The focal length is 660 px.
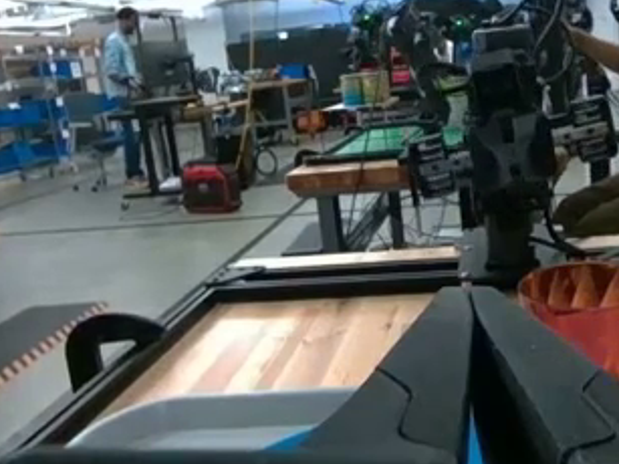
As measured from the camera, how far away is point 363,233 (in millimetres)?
2277

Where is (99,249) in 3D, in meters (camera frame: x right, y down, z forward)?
(-1.457, 0.116, 4.925)

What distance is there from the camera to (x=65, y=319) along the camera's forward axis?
360.0 centimetres

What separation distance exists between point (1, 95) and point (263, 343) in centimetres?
588.5

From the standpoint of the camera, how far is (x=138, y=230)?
5.257 m

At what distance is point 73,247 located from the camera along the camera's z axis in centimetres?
502.7

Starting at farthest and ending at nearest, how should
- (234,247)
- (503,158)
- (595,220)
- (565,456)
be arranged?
(234,247) > (595,220) > (503,158) > (565,456)

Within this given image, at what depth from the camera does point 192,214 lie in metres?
5.493

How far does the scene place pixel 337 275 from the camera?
84.9 cm

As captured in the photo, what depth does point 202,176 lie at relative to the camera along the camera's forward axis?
5.683 m

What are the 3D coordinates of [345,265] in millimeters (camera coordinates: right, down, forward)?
(50, 43, 862)

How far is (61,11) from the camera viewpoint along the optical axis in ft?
19.820

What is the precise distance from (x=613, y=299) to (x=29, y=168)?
657.3 cm

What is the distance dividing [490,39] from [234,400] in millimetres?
408

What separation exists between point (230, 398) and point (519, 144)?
0.317 meters

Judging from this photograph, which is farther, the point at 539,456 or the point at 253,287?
the point at 253,287

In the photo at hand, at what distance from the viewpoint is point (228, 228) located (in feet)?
16.100

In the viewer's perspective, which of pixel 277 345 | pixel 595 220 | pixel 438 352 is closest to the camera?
pixel 438 352

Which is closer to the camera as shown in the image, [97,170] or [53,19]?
[53,19]

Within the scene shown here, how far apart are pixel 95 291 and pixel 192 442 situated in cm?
361.9

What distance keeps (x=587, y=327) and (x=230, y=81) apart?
6.006m

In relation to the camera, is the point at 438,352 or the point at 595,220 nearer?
the point at 438,352

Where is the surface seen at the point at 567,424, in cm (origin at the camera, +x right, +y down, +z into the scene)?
(2.5, 1.9, 6.1)
